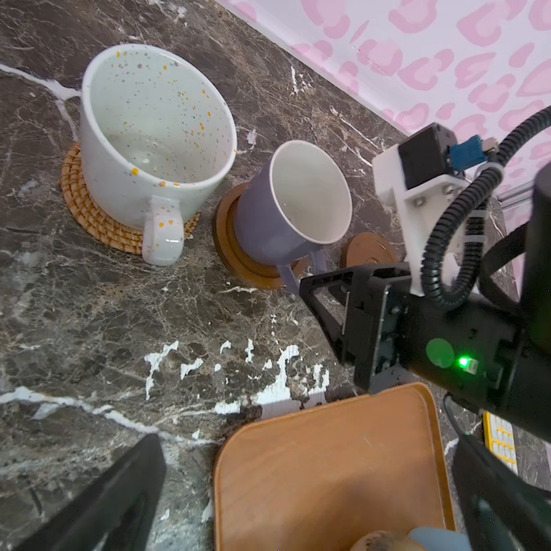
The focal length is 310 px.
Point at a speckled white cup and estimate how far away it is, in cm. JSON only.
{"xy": [153, 133], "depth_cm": 25.9}
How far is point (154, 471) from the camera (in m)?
0.087
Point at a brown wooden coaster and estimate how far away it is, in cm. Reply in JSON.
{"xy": [244, 257], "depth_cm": 30.2}
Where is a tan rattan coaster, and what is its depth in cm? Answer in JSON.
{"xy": [87, 205], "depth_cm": 23.9}
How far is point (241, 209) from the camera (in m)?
0.284
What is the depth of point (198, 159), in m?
0.260
